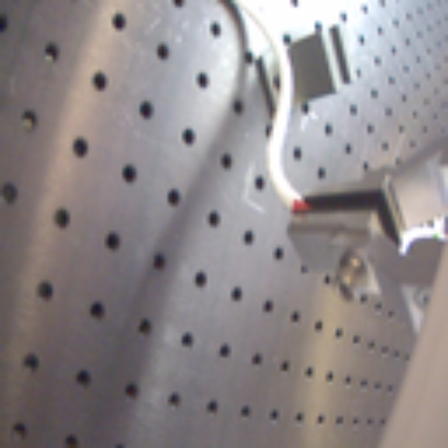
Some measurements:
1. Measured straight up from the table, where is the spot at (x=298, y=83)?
0.017 m
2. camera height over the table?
0.169 m
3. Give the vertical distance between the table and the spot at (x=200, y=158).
0.000 m
